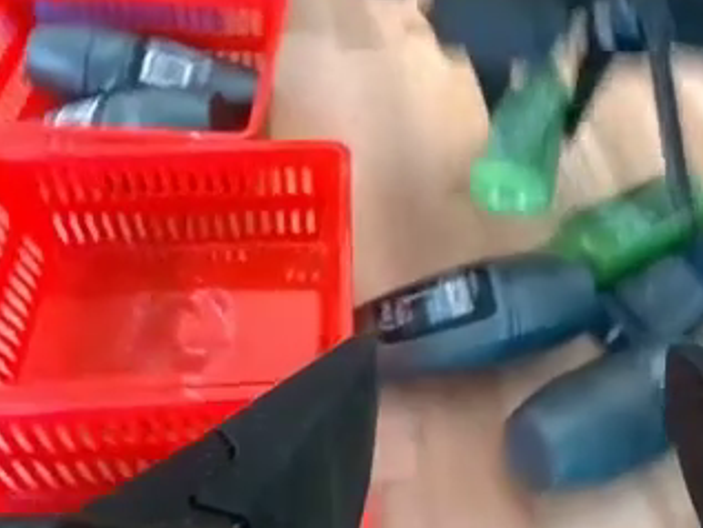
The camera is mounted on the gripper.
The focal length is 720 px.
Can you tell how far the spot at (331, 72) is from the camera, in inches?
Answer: 19 in
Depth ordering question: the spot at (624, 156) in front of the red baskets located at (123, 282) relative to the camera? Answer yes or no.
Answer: no
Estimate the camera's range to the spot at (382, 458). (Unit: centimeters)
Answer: 32 cm
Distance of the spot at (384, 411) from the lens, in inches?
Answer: 13 in
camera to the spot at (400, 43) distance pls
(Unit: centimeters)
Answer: 51 cm
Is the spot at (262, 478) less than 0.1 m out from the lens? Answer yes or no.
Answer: yes
